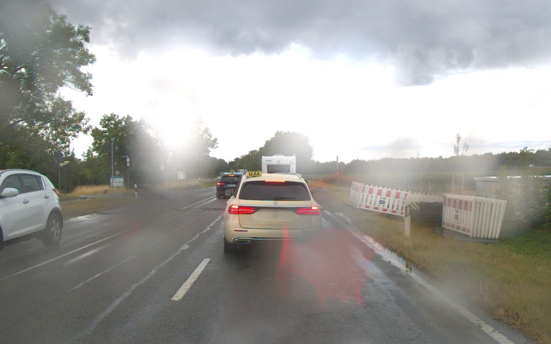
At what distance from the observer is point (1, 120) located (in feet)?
88.7

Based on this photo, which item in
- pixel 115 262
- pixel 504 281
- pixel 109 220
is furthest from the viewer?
pixel 109 220

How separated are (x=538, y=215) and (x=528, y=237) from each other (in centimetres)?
98

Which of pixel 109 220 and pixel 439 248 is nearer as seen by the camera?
pixel 439 248

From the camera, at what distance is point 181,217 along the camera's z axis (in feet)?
58.5

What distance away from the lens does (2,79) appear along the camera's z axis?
29.6 meters

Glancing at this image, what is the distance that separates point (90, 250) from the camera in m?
10.1

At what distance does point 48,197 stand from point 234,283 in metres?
5.00

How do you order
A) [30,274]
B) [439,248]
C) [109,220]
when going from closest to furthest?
[30,274] → [439,248] → [109,220]

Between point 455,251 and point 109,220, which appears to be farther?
point 109,220

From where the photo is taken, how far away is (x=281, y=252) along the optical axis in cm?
858

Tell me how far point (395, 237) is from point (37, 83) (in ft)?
72.2

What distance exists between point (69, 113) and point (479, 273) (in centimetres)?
3170

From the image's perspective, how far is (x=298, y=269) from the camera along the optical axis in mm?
8421

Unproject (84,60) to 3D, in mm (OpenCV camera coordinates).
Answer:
(-11132, -6200, 29461)

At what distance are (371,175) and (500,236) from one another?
42.9 metres

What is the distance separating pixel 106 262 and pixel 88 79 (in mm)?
22968

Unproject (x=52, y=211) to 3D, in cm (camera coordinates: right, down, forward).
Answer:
(-482, 81, 1094)

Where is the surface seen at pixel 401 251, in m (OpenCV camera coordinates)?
(2.40, 1.44, 9.59)

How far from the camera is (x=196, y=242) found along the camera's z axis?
11.1 metres

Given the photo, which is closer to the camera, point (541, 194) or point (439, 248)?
point (439, 248)

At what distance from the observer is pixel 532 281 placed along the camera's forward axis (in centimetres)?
674

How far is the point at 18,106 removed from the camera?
89.4ft
